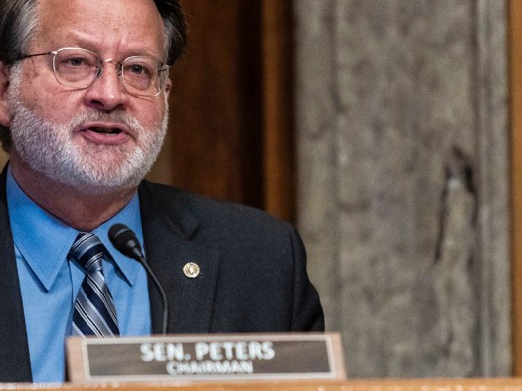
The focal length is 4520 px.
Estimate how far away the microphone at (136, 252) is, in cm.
390.9
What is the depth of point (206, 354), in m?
3.730
